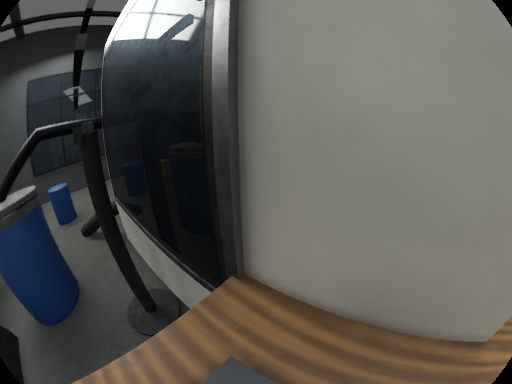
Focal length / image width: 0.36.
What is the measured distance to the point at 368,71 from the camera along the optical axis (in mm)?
162

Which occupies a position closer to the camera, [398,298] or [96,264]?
[398,298]

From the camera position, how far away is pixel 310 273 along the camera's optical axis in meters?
0.310

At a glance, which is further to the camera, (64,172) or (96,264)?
(64,172)

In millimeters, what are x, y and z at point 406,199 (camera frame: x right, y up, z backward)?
(195, -10, -182)

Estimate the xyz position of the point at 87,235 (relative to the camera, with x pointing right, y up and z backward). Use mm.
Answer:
(-2300, -594, -1705)

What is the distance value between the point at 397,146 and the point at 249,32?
0.950 ft

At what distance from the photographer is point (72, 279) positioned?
906 mm

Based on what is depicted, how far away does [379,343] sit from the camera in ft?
0.686

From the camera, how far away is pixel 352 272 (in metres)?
0.257

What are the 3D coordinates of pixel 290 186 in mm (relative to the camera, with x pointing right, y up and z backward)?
(54, 9, -284)

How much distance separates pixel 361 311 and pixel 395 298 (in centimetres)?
7.7

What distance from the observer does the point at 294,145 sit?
258mm

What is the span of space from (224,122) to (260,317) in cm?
37.7

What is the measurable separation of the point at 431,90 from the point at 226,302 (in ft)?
1.657

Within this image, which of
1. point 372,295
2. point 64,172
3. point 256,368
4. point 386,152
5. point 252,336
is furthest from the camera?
point 64,172

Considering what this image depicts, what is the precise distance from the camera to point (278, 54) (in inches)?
8.69

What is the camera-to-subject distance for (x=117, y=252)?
29.40 inches

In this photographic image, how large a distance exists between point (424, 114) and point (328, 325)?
1.275 feet

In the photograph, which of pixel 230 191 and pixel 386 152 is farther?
pixel 230 191

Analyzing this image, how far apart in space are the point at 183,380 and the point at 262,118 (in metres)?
0.458

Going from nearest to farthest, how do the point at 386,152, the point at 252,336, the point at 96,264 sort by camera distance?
the point at 386,152 < the point at 252,336 < the point at 96,264

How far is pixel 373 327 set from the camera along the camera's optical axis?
24.8cm
